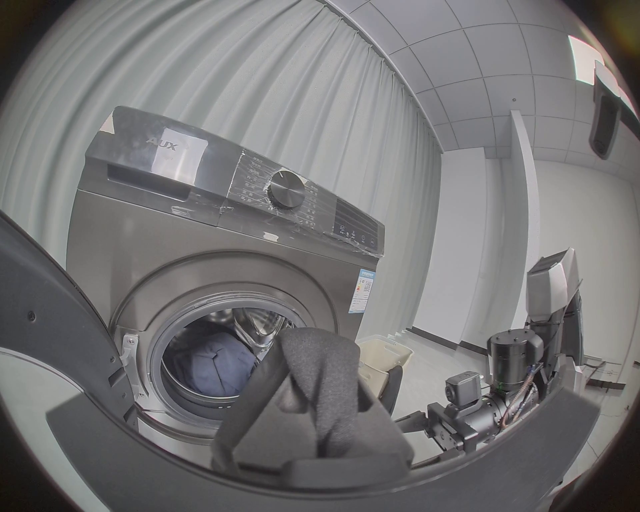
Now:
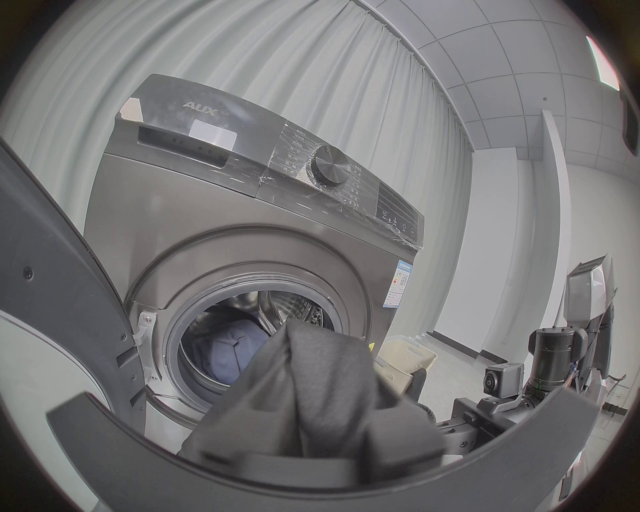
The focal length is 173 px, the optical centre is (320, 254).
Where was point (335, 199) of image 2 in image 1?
[291, 221]
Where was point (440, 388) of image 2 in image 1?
[421, 382]
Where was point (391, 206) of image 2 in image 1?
[349, 221]
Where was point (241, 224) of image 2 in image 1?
[206, 251]
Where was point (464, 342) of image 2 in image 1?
[442, 335]
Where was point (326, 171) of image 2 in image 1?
[281, 196]
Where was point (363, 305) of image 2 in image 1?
[328, 313]
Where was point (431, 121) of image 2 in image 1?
[400, 126]
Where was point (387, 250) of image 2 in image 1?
[348, 261]
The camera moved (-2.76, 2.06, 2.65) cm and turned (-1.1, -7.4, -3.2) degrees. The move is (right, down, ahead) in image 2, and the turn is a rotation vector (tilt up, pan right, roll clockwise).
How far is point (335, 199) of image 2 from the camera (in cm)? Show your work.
Match in image 1: (291, 221)
Lens distortion: small
Corrected for the turn = (291, 221) rotated by (1.1, 7.4, 3.2) degrees = (315, 217)
Parallax in x = 315 − 335 = -20 px
Pixels from centre = 315 − 320 = -5 px
Depth = (focal length × move right − pixels from centre × move ahead) / parallax = (173 × (-2.76) − (-5) × 2.65) / (-20) = (-477.48 − (-13.25)) / (-20) = -464.23 / (-20) = 23.2 cm
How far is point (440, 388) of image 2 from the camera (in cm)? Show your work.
Match in image 1: (421, 382)
Lens distortion: too large to triangulate
Depth ≈ 88.9 cm
